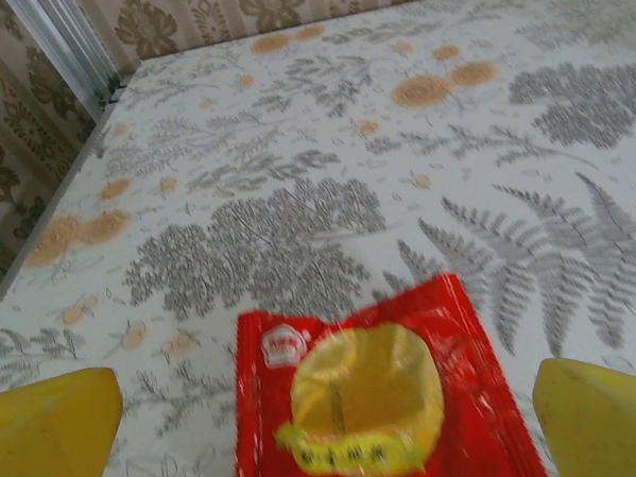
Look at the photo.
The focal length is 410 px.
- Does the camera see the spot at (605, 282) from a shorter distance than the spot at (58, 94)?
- yes
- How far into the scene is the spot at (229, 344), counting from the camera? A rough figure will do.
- 202 millimeters
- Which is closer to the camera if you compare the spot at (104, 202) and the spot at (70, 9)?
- the spot at (104, 202)
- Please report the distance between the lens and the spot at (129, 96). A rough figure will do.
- 402 millimeters
